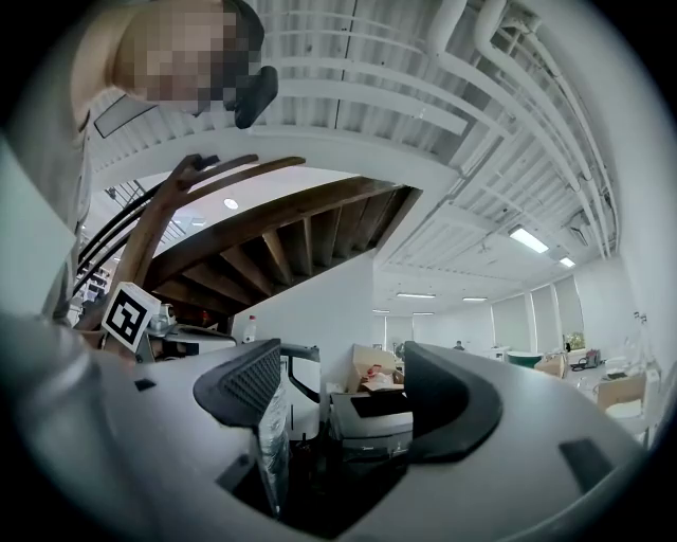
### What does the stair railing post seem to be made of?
It seems to be made of wood.

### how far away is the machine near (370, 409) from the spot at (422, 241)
2.26 metres

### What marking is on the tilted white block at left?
It has a black and white square marker pattern, like a fiducial tag.

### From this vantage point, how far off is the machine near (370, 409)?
0.70 metres

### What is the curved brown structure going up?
It is a staircase.

